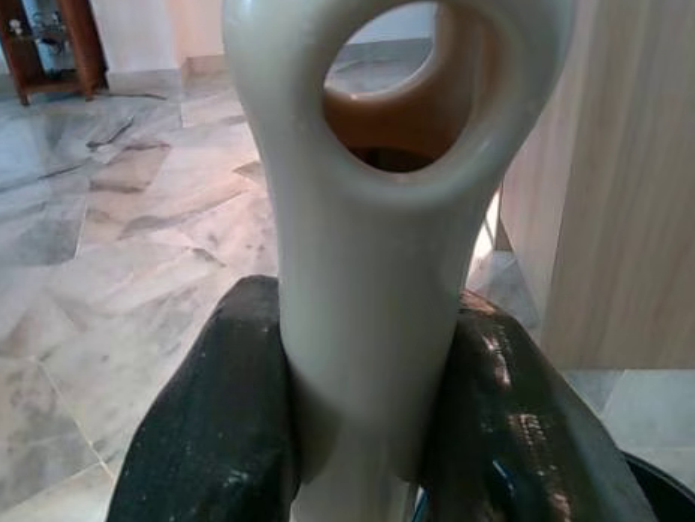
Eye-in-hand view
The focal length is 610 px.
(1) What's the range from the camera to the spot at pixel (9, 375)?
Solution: 1.148 m from the camera.
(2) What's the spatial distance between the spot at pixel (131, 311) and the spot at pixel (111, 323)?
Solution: Straight line: 0.049 m.
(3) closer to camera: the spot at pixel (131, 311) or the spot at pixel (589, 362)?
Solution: Should be the spot at pixel (589, 362).
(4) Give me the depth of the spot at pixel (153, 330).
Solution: Looks like 1.227 m.
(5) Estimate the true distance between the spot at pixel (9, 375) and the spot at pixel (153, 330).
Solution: Somewhere around 0.285 m.
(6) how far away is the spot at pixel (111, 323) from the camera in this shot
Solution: Estimated at 1.254 m.
